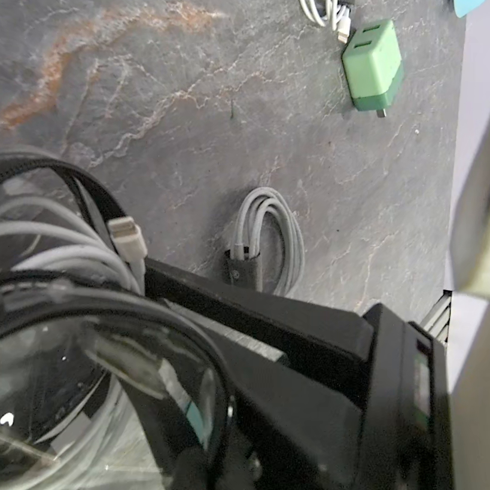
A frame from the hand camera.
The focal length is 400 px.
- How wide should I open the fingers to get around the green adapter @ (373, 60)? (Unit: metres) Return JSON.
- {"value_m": 0.042}
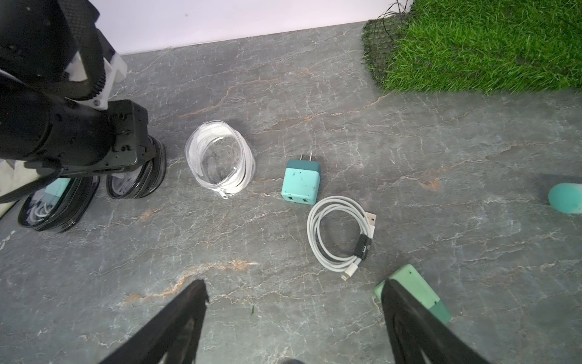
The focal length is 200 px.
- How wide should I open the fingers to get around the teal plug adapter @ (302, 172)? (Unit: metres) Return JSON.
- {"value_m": 0.042}
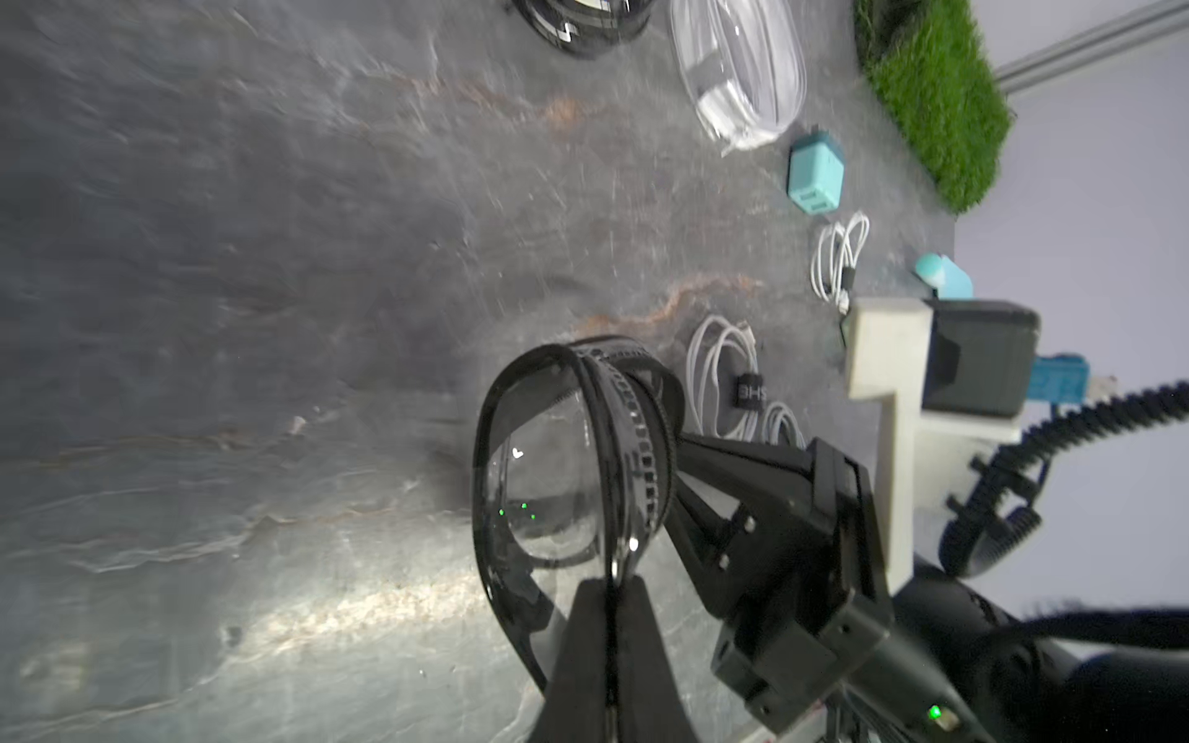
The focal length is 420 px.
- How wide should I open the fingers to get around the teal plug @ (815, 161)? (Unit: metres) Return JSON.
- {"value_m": 0.043}
